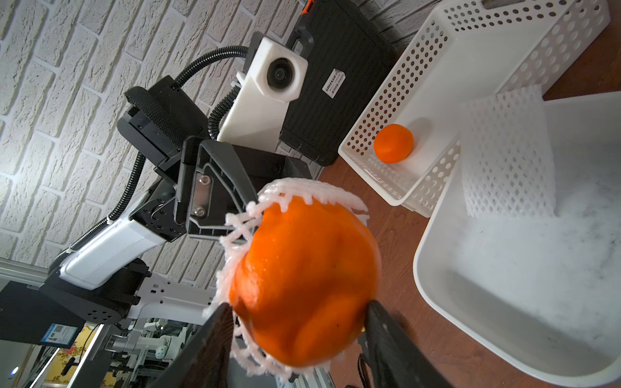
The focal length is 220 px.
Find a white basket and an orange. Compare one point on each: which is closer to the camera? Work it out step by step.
White basket: at (477, 51), depth ≈ 39.8 cm
Orange: at (305, 283), depth ≈ 8.4 cm
Compare the depths: 8.4 < 39.8
Closer: orange
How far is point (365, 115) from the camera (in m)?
0.505
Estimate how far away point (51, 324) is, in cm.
31.4
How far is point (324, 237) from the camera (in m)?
0.087
